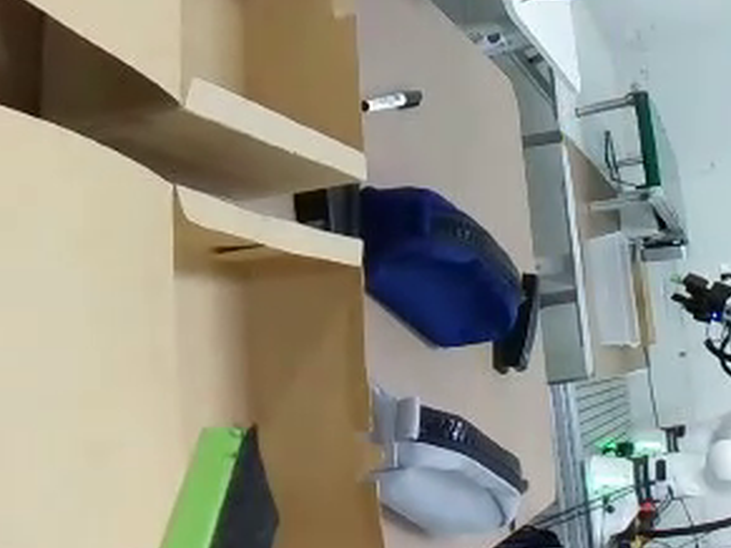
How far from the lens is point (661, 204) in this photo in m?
2.617

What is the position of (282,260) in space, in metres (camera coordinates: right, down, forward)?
(-0.045, -0.007, 0.497)

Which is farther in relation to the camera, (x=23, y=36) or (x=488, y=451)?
(x=488, y=451)

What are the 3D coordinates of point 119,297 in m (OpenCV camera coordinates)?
(-0.085, 0.009, 0.305)

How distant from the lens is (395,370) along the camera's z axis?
76.6cm

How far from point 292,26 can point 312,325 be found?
19.0cm

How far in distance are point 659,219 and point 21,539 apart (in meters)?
2.693

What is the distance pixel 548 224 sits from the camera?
2100 millimetres

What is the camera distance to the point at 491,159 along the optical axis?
1.091 m

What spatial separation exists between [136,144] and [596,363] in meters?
1.773

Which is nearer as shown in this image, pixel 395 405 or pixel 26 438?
pixel 26 438

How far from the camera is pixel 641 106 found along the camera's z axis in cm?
220.8

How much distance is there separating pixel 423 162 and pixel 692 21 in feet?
9.901

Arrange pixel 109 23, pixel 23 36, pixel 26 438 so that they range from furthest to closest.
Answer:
pixel 23 36
pixel 109 23
pixel 26 438

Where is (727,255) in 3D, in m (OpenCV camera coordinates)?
(1.383, -0.059, 3.307)

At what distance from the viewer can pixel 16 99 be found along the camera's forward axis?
15.50 inches

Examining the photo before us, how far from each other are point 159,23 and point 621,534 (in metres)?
2.065

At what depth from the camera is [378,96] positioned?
2.613 feet

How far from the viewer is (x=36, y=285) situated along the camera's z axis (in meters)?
0.259

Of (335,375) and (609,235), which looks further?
(609,235)

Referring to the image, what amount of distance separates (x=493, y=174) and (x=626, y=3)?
8.654ft

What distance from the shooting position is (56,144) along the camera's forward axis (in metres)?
0.278

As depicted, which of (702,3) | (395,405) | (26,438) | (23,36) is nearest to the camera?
(26,438)
